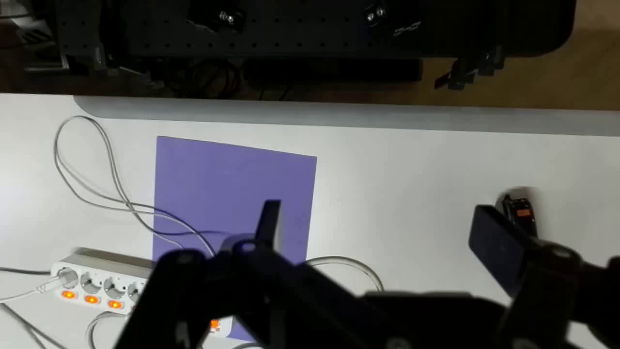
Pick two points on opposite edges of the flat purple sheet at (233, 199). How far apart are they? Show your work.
Physical span ≈ 26.0 cm
Endpoints: (154, 190), (311, 208)
Apparent span = √((311 - 154)² + (208 - 190)²) = 158 px
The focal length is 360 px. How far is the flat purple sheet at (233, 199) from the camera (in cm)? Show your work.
Distance = focal length × physical span / apparent span = 360 × 26.0 / 158 = 59.2 cm
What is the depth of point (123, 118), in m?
0.57
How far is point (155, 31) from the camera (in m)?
0.50
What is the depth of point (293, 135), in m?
0.55
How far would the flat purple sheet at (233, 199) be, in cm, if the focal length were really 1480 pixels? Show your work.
Distance = focal length × physical span / apparent span = 1480 × 26.0 / 158 = 243.5 cm
